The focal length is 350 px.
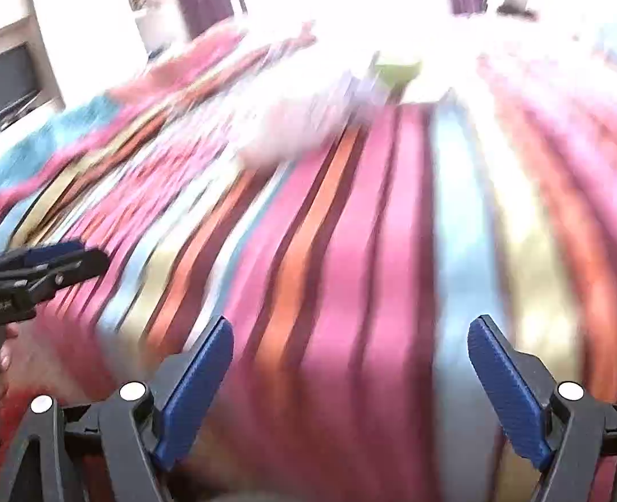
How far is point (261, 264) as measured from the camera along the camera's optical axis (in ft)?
0.835

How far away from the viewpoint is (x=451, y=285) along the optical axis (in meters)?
0.186

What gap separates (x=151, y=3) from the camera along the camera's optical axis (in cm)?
266.4

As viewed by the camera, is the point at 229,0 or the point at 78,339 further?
the point at 229,0

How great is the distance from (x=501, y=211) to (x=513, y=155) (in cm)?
8.1

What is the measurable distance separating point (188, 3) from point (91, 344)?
353.5 centimetres

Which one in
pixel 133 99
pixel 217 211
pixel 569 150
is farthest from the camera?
pixel 133 99

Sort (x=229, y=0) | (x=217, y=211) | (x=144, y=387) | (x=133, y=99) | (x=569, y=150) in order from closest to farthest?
(x=144, y=387) → (x=569, y=150) → (x=217, y=211) → (x=133, y=99) → (x=229, y=0)

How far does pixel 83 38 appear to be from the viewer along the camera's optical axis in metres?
1.863

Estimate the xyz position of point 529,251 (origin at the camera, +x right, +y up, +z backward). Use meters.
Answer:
(0.131, -0.002, -0.181)

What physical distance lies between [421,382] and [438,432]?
30 millimetres

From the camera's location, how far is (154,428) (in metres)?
0.069

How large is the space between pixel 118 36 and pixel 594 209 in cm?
311.2

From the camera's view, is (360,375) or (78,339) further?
(78,339)

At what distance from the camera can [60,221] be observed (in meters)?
0.500

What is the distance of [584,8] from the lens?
0.498 metres

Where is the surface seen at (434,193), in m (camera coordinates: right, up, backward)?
(0.096, 0.043, -0.253)

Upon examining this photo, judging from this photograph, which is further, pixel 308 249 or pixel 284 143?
pixel 284 143

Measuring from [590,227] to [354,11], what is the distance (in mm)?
3105

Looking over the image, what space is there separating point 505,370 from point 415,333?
0.312 feet

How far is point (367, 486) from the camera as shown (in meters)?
0.187

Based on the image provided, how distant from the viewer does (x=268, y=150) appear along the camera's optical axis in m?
0.372

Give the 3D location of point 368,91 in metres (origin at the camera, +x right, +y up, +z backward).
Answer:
(0.067, 0.185, -0.375)
